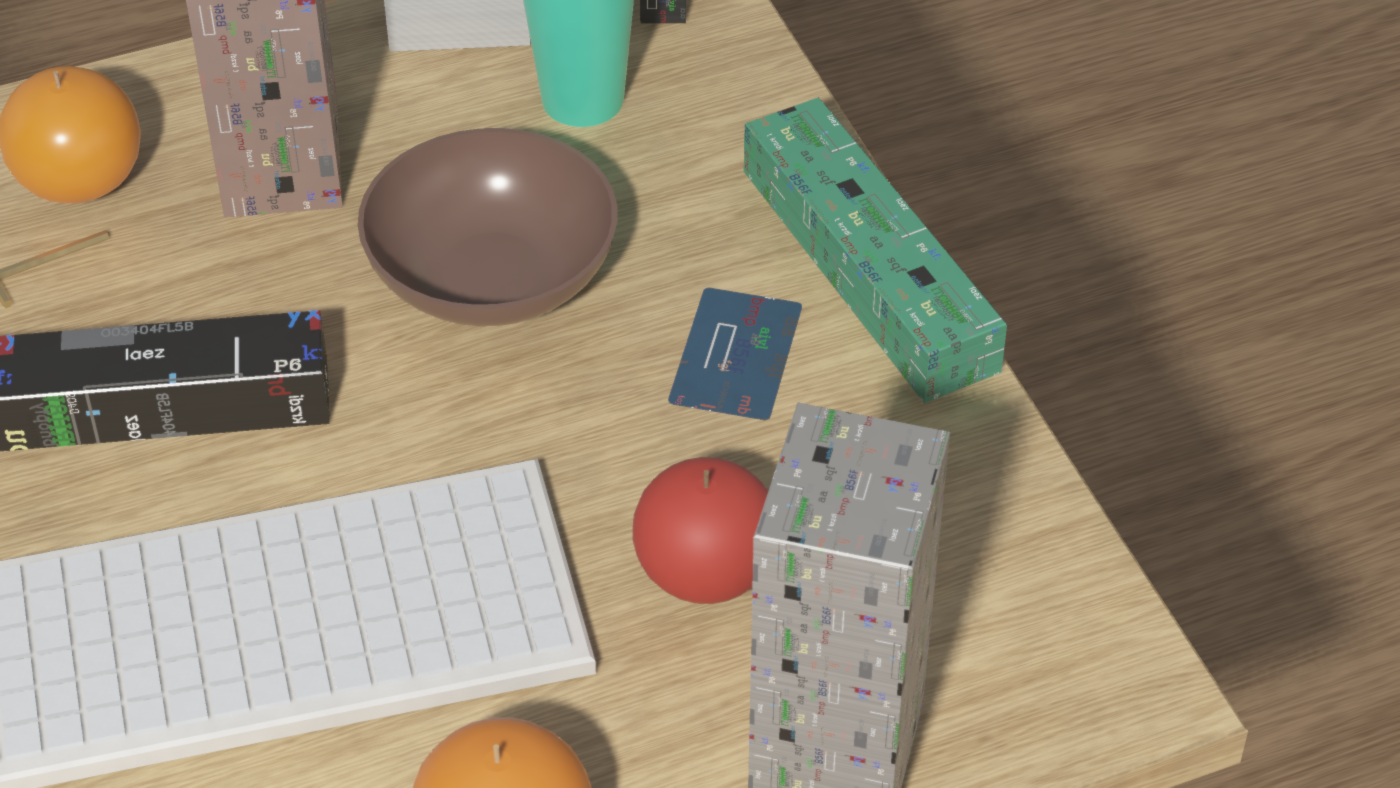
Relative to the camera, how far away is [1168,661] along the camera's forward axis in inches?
52.24

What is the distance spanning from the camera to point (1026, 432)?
1.425m

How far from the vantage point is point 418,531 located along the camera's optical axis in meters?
1.359

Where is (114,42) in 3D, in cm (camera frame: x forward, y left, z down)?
(264.8, 55.5, -33.3)

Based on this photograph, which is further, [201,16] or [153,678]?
[201,16]

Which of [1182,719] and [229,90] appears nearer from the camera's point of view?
[1182,719]

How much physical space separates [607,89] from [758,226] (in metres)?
0.121

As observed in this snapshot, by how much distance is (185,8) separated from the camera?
268.2 centimetres

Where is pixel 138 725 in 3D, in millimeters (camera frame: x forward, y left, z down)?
(1281, 258, 152)

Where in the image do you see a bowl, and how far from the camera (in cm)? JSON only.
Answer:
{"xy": [488, 225], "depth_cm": 152.0}

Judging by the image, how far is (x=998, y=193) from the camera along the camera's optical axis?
2509 mm

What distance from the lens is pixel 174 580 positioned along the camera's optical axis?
4.390ft

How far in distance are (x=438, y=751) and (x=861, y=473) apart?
8.95 inches

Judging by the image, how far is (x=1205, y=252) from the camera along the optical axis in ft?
8.064

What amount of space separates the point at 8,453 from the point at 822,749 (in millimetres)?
465

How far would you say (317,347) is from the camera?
1.410 metres

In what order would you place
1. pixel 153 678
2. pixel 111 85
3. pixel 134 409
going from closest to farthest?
pixel 153 678, pixel 134 409, pixel 111 85

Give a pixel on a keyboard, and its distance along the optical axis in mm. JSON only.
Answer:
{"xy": [282, 624], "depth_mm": 1320}

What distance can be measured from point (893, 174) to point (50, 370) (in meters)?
1.246
